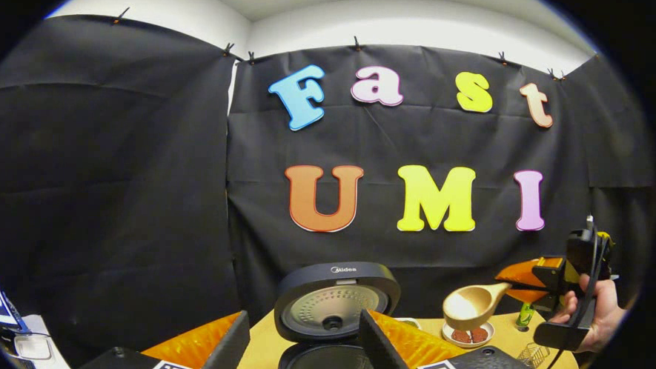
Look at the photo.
### Of the two, the spot at 194,257 and the spot at 223,222, which is closest to the camera? Tell me briefly.
The spot at 194,257 is closest.

### From this vantage point, how far off is the spot at 276,126? Roughly is fine. Tell me briefly.
Somewhere near 984 mm.

### If I'm looking through this camera, how far away is the spot at 373,73? Roughly is fine. Tell me briefly.
Looks like 927 mm.

### Along the viewing direction, how far away is the spot at 430,55? Roughly is fine. Tell me briefly.
The camera is 879 mm from the spot at 430,55.

